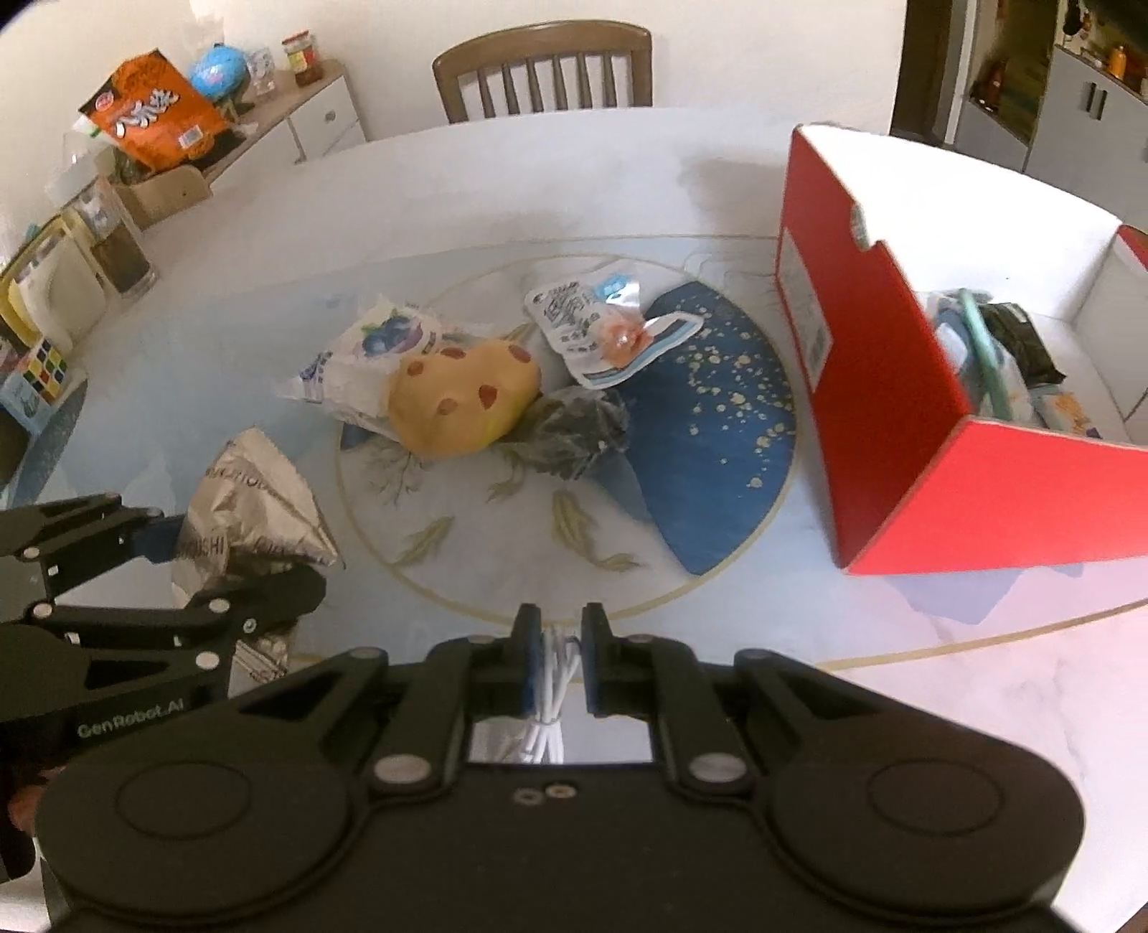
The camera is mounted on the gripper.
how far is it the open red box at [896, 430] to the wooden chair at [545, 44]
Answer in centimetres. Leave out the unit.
106.2

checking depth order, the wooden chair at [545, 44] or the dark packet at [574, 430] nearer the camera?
dark packet

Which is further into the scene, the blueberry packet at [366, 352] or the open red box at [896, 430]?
blueberry packet

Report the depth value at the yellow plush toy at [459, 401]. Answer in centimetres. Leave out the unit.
21.3

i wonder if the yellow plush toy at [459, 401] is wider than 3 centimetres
Yes

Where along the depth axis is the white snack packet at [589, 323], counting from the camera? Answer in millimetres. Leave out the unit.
266

